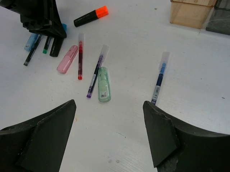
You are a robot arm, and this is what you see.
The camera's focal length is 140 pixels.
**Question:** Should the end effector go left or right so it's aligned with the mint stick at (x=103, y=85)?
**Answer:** Left.

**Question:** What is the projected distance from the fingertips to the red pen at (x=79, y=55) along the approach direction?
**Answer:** Roughly 8.7 inches ahead of the tips.

